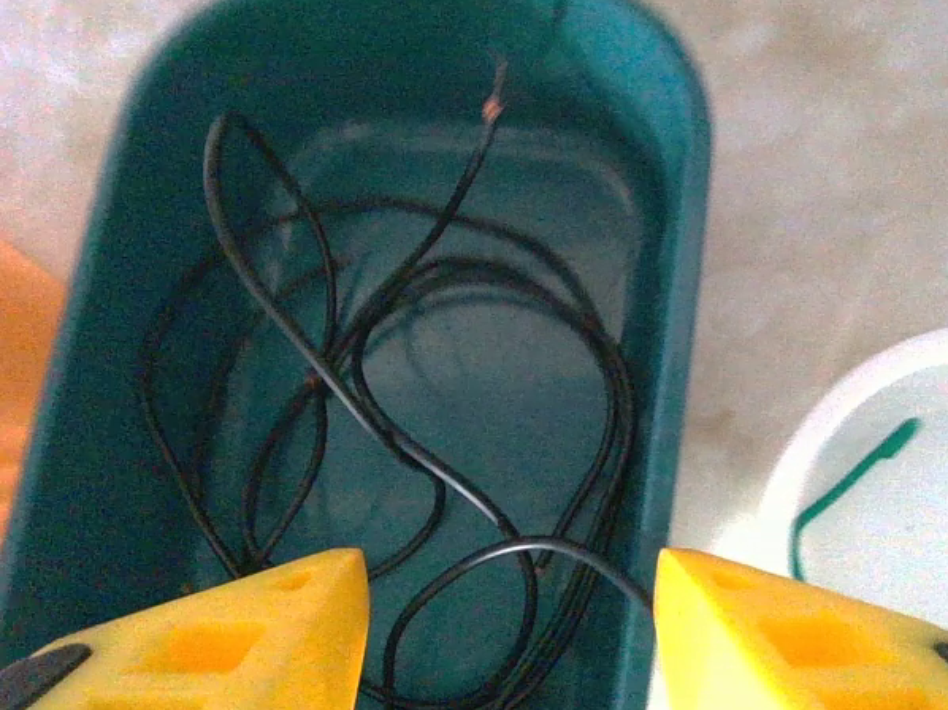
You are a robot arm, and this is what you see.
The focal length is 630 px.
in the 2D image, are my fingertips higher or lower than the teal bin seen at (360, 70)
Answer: Lower.
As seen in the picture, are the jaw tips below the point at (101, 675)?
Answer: No.
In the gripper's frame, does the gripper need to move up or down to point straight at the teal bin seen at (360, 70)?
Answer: Up.
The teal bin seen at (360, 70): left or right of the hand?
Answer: Left.
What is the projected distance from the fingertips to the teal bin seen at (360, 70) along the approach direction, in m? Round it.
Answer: 0.15 metres.
